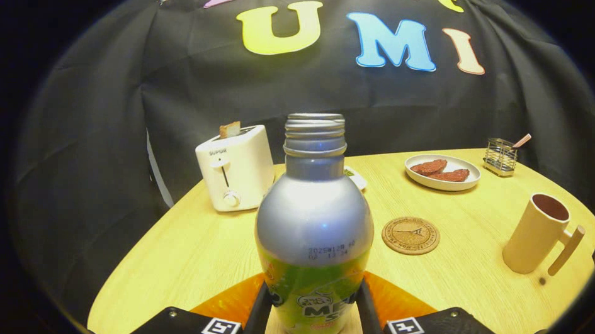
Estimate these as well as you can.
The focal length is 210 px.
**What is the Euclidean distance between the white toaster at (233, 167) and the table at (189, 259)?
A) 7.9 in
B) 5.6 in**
A

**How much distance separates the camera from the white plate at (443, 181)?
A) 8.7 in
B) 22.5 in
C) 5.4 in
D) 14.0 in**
D

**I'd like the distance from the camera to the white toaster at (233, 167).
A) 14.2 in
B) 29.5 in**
A

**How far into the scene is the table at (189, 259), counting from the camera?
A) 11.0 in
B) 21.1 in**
A

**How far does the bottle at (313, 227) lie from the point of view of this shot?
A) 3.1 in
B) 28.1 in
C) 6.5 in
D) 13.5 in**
A

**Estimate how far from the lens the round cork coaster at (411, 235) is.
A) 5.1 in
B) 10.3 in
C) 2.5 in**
B

